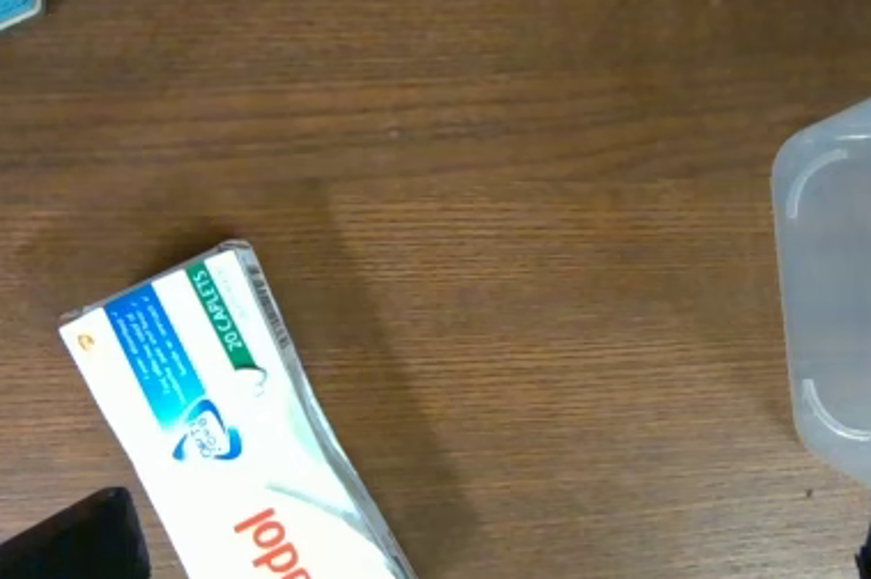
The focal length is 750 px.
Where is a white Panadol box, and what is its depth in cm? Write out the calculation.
Pixel: (180, 348)
Endpoints: (161, 519), (332, 434)
Span in pixels = √((332 − 161)² + (519 − 434)²) = 191 px
True span ≈ 4.7 cm
Distance from the camera = focal length × true span ÷ span in pixels = 750 × 4.7 ÷ 191 = 18.5 cm
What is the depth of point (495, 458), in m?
0.237
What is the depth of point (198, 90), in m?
0.228
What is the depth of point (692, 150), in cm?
25.0
